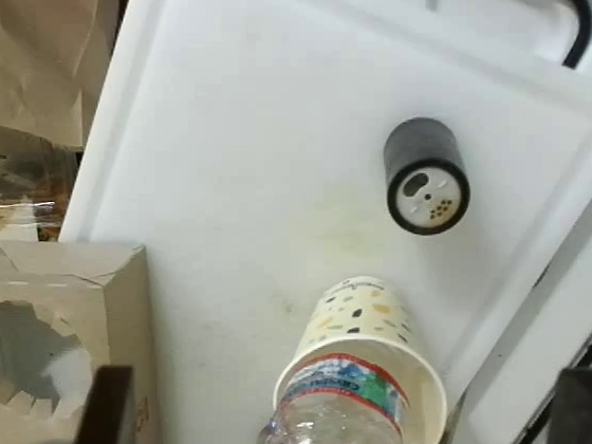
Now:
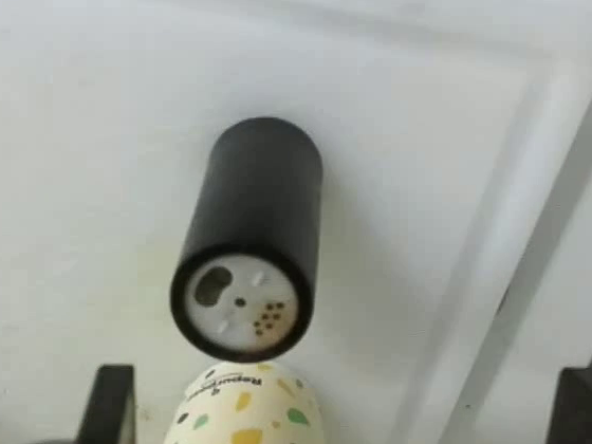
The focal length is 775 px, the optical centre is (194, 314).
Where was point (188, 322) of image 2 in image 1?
[394, 204]
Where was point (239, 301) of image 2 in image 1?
[427, 196]
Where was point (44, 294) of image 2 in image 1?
[249, 208]
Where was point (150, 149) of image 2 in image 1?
[351, 125]
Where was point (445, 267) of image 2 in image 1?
[515, 238]
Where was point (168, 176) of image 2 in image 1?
[357, 144]
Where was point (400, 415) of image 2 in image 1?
[461, 339]
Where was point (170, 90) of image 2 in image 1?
[376, 91]
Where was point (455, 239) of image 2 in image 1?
[525, 220]
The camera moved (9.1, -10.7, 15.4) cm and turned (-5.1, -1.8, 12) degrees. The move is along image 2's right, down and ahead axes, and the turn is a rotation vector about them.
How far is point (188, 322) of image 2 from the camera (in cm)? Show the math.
Same point in image 1: (394, 204)
Lens distortion: small
With the camera's turn undone = (394, 204) rotated by (5.1, 1.8, -12) degrees = (389, 89)
Parallax in y = 89 - 322 = -233 px
Pixels from centre = 89 - 314 = -225 px
Depth = (focal length * move down - pixels from centre * move ahead) / parallax = (775 * (-10.7) - (-225) * 15.4) / (-233) = (-8292.5 - (-3465)) / (-233) = -4827.5 / (-233) = 20.7 cm
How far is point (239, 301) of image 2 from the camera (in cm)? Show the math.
Same point in image 1: (427, 196)
Lens distortion: small
With the camera's turn undone = (427, 196) rotated by (5.1, 1.8, -12) degrees = (421, 73)
Parallax in y = 73 - 301 = -228 px
Pixels from centre = 73 - 314 = -241 px
Depth = (focal length * move down - pixels from centre * move ahead) / parallax = (775 * (-10.7) - (-241) * 15.4) / (-228) = (-8292.5 - (-3711.4)) / (-228) = -4581.1 / (-228) = 20.1 cm
